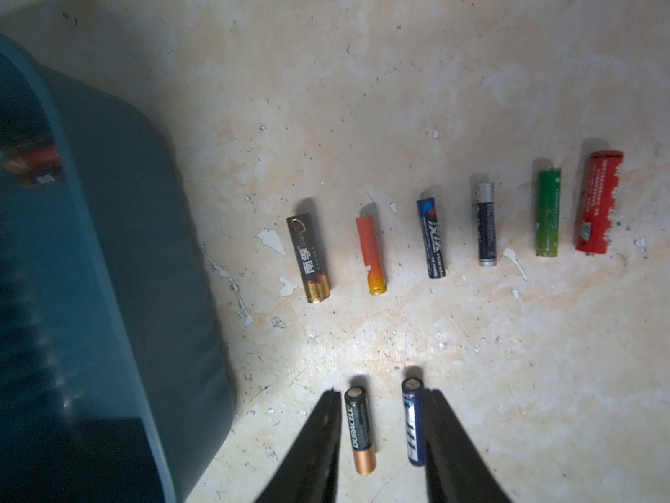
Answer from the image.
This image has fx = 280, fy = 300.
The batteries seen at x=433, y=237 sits 14.8 centimetres from the camera.
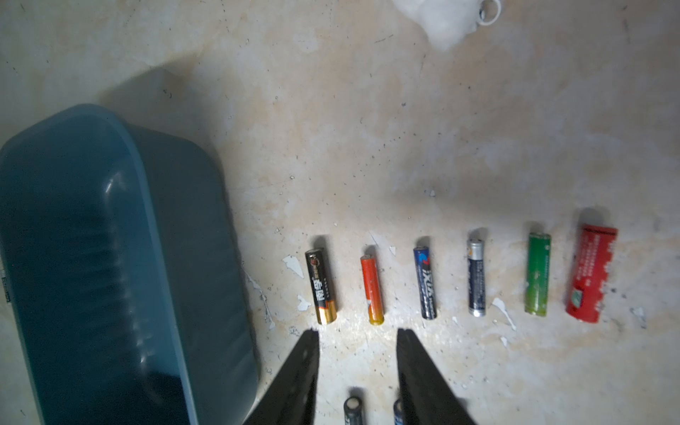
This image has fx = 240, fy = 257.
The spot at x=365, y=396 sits 17.6 centimetres from the camera.
